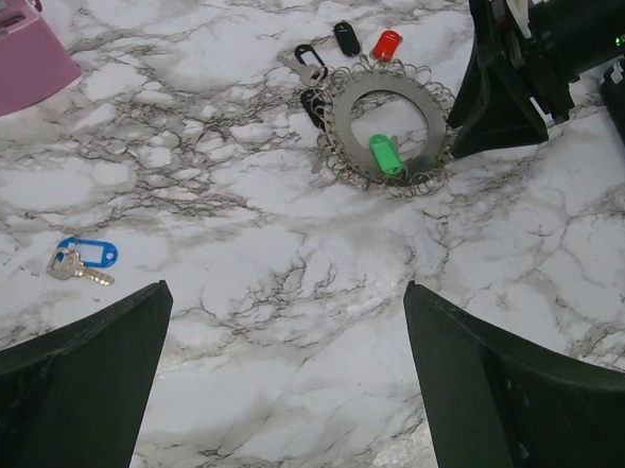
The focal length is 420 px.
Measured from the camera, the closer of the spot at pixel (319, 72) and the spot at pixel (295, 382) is the spot at pixel (295, 382).
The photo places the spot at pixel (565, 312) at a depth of 39.3 centimetres.
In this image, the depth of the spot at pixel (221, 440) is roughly 30.9 centimetres.
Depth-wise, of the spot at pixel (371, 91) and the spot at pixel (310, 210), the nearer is the spot at pixel (310, 210).
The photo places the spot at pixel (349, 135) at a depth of 42.1 centimetres.
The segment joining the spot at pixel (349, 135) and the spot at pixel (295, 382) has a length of 24.2 centimetres.
